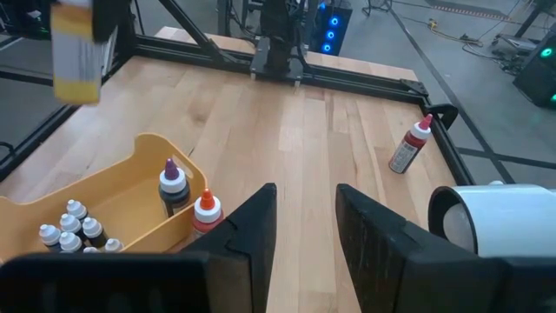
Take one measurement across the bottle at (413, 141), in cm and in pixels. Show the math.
Actual span ≈ 11.6 cm
Endpoints: (393, 170), (431, 116)
Span in the image = √((431 − 393)² + (170 − 116)²) = 66 px
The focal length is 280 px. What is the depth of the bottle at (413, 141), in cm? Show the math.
Depth = focal length × actual span / span in the image = 280 × 11.6 / 66 = 49.2 cm
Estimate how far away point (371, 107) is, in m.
0.661
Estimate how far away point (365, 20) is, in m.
3.864
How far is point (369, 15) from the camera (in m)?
4.034
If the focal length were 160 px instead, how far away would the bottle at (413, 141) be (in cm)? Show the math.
Depth = focal length × actual span / span in the image = 160 × 11.6 / 66 = 28.1 cm
